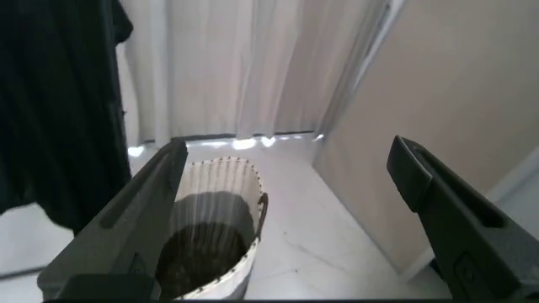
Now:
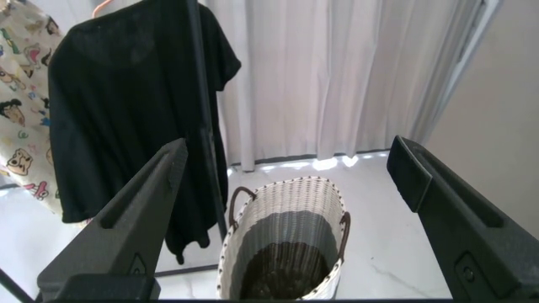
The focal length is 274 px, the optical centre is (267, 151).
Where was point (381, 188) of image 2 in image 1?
[295, 168]
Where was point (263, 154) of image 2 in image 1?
[180, 131]
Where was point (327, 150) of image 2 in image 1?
[246, 130]
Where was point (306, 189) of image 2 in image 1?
[225, 170]
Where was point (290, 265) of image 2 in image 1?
[207, 245]
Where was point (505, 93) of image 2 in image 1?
[399, 89]
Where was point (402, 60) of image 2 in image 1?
[320, 48]
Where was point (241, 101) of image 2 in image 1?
[157, 73]
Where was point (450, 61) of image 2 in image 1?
[359, 55]
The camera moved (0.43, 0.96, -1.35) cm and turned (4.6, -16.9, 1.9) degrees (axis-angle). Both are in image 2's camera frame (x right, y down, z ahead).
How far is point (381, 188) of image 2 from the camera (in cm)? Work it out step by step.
Same point in image 1: (295, 168)
Lens distortion: small
Corrected for the turn = (295, 168) rotated by (-4.6, 16.9, -1.9) degrees = (383, 190)
Parallax in x = 383 − 381 = 2 px, too small to triangulate
Estimated depth ≈ 158.0 cm
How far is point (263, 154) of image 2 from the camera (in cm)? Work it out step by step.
Same point in image 1: (180, 131)
Lens distortion: small
Corrected for the turn = (180, 131) rotated by (-4.6, 16.9, -1.9) degrees = (263, 155)
Parallax in y = 155 − 154 = 1 px, too small to triangulate
Estimated depth ≈ 170.9 cm
